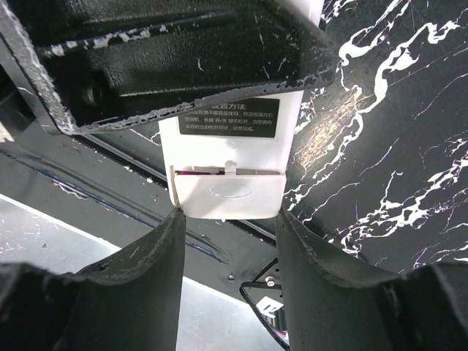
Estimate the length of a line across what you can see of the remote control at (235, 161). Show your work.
Real size ≈ 5.3 cm
Endpoints: (166, 172), (289, 153)
Apparent size = √((289 − 166)² + (172 − 153)²) = 124 px
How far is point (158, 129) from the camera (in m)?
0.292
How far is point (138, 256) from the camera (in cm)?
8.5
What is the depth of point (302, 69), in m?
0.084
